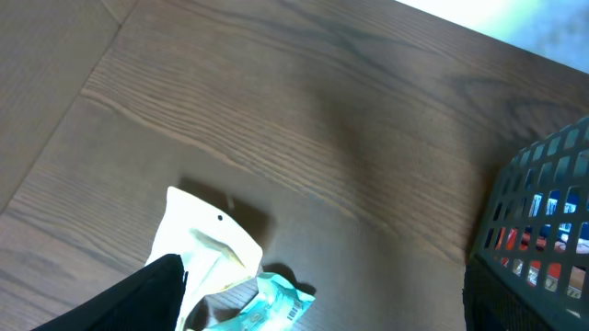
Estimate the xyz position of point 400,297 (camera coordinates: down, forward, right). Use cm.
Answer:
(17.6, 39.7, 13.9)

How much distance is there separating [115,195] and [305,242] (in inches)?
10.85

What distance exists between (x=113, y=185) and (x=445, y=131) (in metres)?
0.491

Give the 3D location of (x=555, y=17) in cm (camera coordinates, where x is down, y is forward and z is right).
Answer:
(-20.7, 41.2, 36.0)

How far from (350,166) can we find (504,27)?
327 millimetres

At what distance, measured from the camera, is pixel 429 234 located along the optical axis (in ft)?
1.358

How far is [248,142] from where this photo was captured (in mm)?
439

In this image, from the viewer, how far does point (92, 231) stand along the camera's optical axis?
16.14 inches

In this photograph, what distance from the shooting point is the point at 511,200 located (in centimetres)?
35.7

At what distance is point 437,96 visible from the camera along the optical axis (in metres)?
0.458

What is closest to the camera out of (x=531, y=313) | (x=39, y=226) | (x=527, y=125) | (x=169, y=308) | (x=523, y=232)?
(x=531, y=313)

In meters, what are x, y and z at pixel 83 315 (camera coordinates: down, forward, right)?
(0.031, 0.062, -0.044)

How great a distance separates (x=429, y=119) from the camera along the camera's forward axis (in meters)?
0.450

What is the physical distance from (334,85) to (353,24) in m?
0.113

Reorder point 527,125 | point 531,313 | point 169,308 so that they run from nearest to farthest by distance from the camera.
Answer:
point 531,313
point 169,308
point 527,125

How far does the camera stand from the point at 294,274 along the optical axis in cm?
40.1

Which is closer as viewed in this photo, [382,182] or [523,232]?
[523,232]

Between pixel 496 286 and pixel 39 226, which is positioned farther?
pixel 39 226

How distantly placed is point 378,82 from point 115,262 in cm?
45.8

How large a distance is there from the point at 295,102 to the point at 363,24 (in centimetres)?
17.6

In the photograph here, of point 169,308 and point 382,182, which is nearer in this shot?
point 169,308

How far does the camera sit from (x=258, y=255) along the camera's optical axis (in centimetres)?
34.5

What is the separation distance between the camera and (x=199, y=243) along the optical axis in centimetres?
37.9
